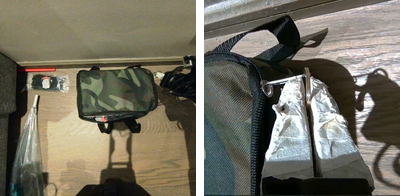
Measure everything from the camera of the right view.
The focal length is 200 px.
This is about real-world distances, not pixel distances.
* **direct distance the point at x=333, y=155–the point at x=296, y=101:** 3.0 cm
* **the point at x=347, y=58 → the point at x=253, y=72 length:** 15.5 cm
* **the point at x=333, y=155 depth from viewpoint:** 7.7 cm
